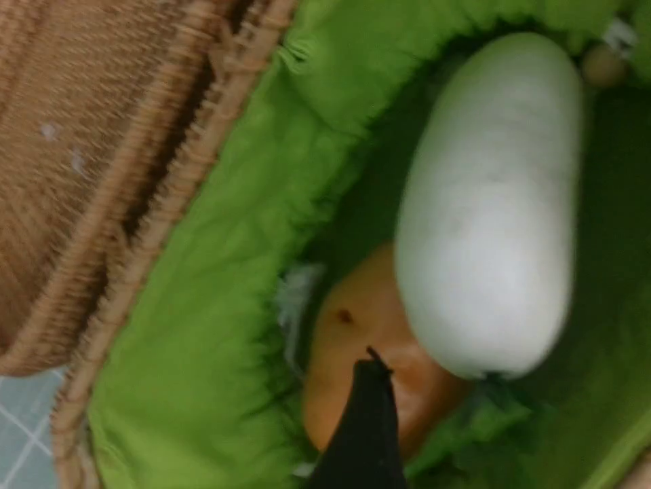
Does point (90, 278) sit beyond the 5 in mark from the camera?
Yes.

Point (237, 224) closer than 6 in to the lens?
No.

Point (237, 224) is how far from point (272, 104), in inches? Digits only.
2.0

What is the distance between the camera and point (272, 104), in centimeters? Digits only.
20.2

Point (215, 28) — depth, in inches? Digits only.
8.4

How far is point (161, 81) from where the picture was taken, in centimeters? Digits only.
21.2

